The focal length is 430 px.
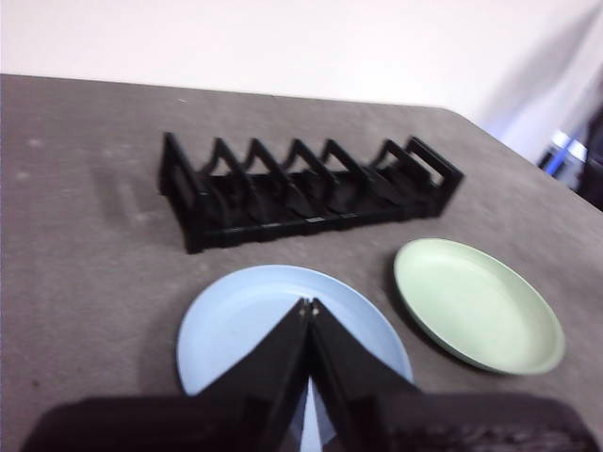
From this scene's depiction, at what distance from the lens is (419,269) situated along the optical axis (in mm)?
531

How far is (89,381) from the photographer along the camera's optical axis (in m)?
0.32

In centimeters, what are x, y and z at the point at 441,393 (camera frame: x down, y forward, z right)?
(15.5, 40.0, 12.4)

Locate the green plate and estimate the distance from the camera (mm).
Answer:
(476,301), 521 mm

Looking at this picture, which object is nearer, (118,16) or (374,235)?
(374,235)

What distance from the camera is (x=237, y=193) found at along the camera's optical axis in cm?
51.3

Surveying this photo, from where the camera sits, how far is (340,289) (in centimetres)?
43.9

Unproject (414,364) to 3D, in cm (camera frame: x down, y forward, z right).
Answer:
(13.5, 41.6, 10.2)

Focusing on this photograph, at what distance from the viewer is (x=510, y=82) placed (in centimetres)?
125.7

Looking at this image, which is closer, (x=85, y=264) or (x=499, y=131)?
(x=85, y=264)

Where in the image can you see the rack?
[306,188]

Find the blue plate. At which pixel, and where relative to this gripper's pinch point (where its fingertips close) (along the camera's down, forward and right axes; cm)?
[246,312], offset (5.4, 27.1, -5.9)

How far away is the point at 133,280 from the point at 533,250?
579mm

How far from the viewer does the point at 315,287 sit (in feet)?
1.44

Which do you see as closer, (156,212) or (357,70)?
(156,212)

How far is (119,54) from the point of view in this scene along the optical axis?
0.69 m

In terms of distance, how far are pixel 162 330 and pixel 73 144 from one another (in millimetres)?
306

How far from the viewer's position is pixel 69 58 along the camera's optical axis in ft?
2.15

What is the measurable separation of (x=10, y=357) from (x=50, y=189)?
0.21 metres
